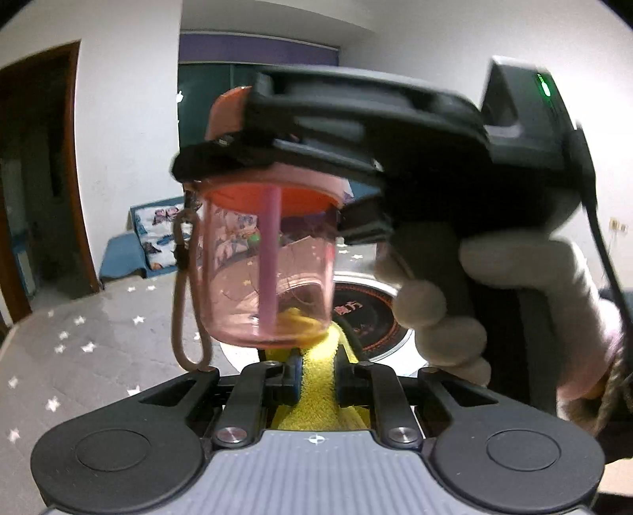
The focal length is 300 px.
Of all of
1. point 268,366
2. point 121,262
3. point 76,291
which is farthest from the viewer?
point 76,291

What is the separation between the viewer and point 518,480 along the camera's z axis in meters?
0.038

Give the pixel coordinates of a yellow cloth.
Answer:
(317, 400)

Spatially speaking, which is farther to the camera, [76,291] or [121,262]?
[76,291]

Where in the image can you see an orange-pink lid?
(229, 115)

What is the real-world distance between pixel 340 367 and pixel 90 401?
31.9 cm

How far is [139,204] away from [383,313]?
1990mm

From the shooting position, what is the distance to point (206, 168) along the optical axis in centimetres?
11.4

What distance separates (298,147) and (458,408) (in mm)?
103

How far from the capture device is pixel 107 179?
5.080 ft

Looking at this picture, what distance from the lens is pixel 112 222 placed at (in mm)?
1660

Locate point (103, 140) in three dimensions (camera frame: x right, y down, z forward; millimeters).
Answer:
(-1482, -959, 1432)

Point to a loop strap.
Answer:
(181, 293)

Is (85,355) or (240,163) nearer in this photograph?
(240,163)

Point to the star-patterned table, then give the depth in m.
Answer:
(78, 341), 0.348 m

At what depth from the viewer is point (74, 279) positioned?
2299mm

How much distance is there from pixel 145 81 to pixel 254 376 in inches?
91.85

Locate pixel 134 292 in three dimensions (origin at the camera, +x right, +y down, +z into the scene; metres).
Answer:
(-0.377, 0.023, 0.513)

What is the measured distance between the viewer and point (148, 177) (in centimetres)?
173.1

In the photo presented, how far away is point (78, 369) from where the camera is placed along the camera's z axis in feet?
0.945

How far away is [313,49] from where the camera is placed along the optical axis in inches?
109.18

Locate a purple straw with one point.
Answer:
[268, 258]
